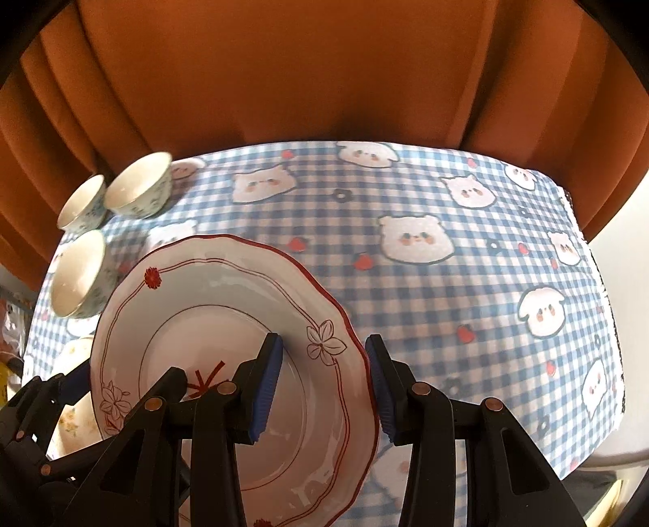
Q1. Tell me how far into the scene the surface at (392, 232) sits, measured from the camera.
A1. 0.304 meters.

Q2. What's the distance to the surface at (248, 78) from the camera position?
A2. 0.277 meters.

Q3. The surface at (355, 411) is how far from the camera?
A3. 0.090 meters.

Q4. Estimate depth: the surface at (375, 438).
A4. 0.082 meters.

Q5. Estimate the camera's range to the surface at (398, 174).
A5. 0.362 meters.

Q6. Depth reading at the surface at (425, 331)?
A6. 0.243 meters.

Q7. What depth does the camera see the surface at (278, 401) at?
A7. 0.120 meters.

